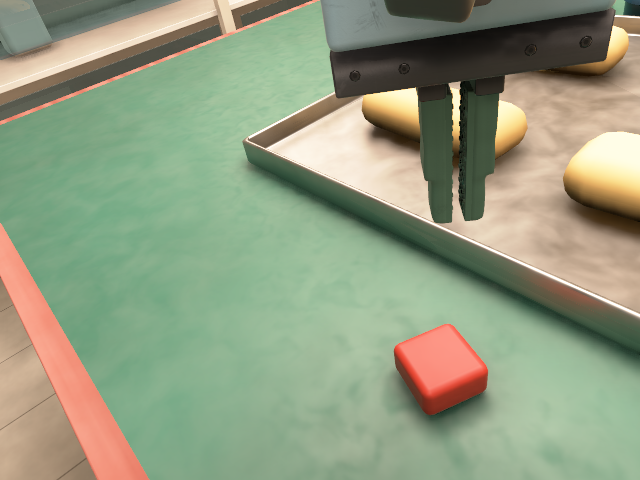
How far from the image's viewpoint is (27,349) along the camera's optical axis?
66.11 inches

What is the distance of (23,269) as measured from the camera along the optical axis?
1.798 ft

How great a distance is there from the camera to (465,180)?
246 millimetres

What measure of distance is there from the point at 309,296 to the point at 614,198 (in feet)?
0.92

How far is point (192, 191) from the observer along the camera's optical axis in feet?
2.04

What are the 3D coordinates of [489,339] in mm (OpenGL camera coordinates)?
(130, -77, -364)

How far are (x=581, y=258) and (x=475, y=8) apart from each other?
0.961ft

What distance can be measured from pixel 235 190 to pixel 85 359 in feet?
0.89

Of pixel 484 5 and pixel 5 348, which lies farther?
pixel 5 348

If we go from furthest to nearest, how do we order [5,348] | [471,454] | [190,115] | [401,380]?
[5,348] > [190,115] > [401,380] > [471,454]

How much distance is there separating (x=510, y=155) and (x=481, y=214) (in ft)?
1.06

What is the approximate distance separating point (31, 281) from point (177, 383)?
0.858 feet

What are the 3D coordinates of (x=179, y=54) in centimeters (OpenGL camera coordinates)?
(-34.7, 45.9, -116.8)

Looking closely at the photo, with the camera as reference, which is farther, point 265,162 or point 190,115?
point 190,115

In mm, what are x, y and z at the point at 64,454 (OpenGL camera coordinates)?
(-716, -601, -1324)

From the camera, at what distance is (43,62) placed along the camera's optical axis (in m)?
1.41

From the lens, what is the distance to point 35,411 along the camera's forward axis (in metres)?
1.46

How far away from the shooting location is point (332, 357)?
0.38 metres

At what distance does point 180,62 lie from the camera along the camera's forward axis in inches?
43.74

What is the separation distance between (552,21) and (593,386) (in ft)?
0.81

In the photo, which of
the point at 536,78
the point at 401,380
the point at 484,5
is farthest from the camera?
the point at 536,78

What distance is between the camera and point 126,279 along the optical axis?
50.0 centimetres
